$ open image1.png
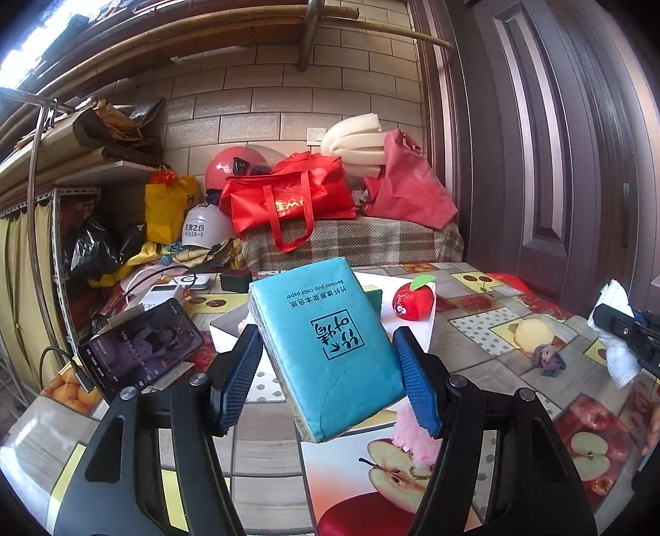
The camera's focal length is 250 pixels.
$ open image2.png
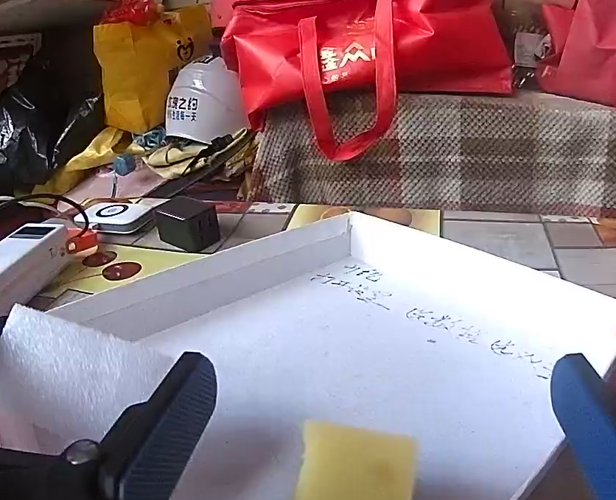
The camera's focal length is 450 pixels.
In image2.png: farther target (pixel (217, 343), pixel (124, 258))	pixel (124, 258)
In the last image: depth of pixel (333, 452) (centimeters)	16.2
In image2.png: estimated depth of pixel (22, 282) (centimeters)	34.8
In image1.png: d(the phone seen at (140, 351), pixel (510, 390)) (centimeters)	41.5
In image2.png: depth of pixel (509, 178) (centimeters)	55.1
